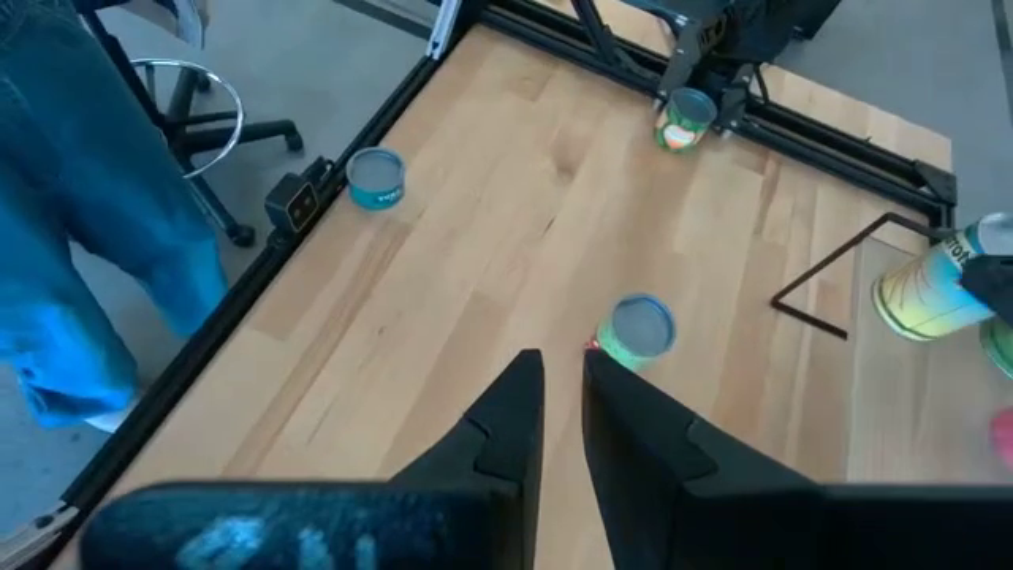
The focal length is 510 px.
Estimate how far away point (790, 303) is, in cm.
61.5
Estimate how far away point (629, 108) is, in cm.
73.2
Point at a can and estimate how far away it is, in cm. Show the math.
Pixel: (635, 338)
Edge pixels: (610, 315), (667, 349)
Size in pixels = √((667 − 610)² + (349 − 315)²) = 66 px
Real size ≈ 6.1 cm
Depth = focal length × real size ÷ size in pixels = 510 × 6.1 ÷ 66 = 47.1 cm
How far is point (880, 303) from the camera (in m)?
0.44
